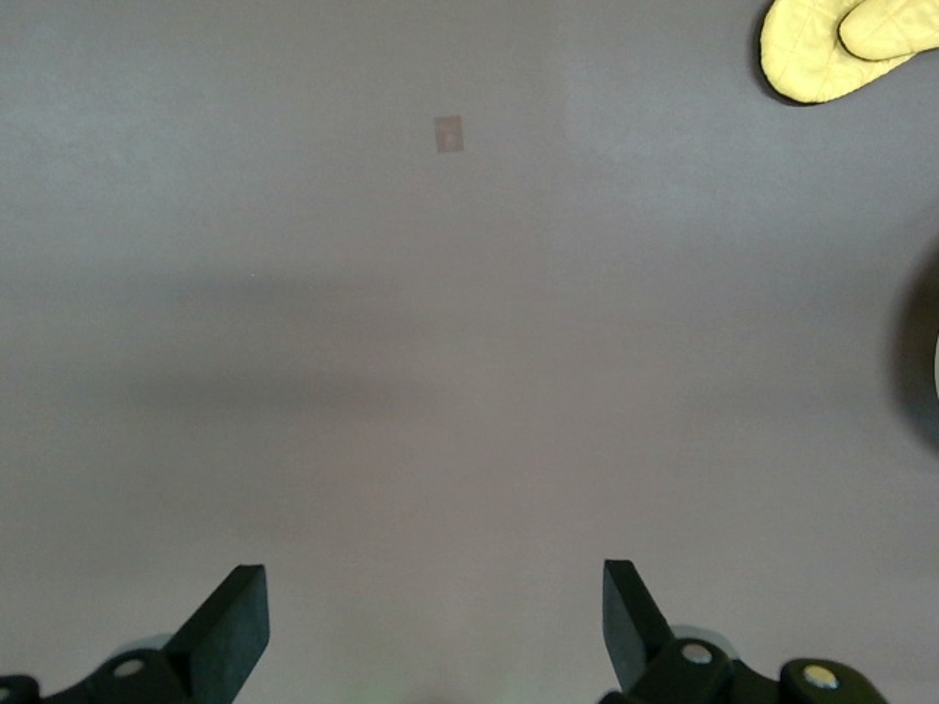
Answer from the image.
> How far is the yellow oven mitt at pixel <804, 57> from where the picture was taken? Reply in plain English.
46.1 cm from the camera.
